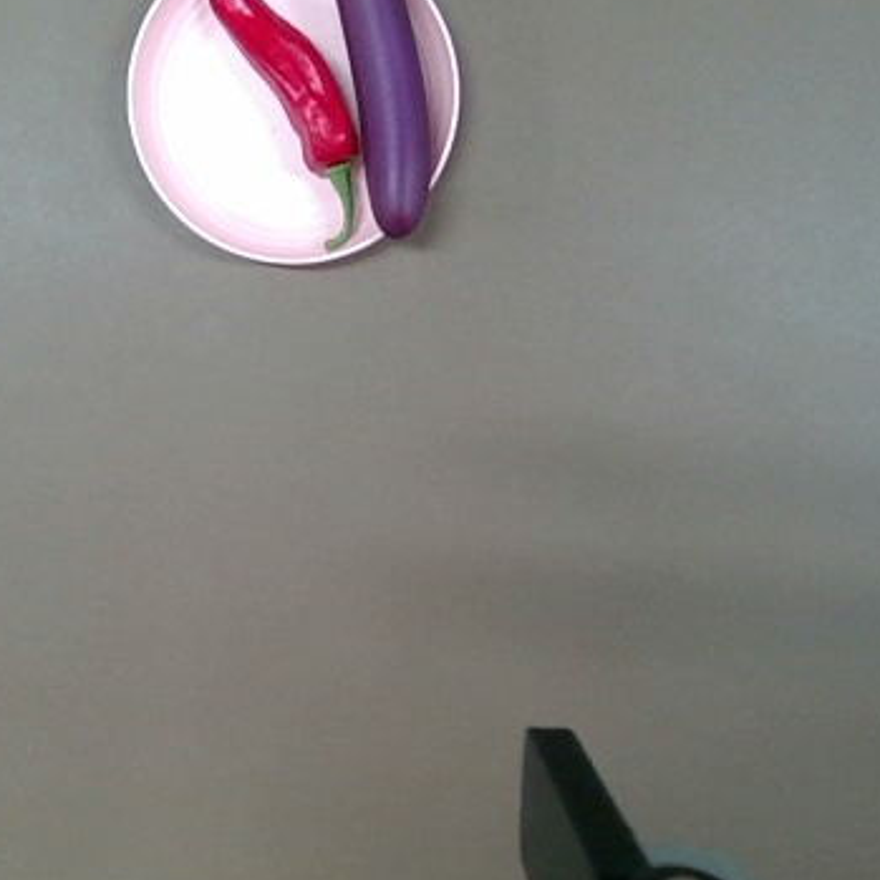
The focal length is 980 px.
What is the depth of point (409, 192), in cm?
55.8
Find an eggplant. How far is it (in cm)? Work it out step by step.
Pixel: (382, 49)
Opposite edges: (341, 22), (407, 8)
Span in the image = √((407 - 341)² + (22 - 8)²) = 67 px
Actual span ≈ 3.8 cm
Distance from the camera = focal length × actual span / span in the image = 980 × 3.8 / 67 = 55.6 cm
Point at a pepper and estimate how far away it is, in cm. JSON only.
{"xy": [286, 61], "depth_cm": 56.5}
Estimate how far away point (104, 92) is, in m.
0.607
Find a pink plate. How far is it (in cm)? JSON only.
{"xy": [215, 137], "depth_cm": 60.2}
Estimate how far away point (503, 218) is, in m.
0.607
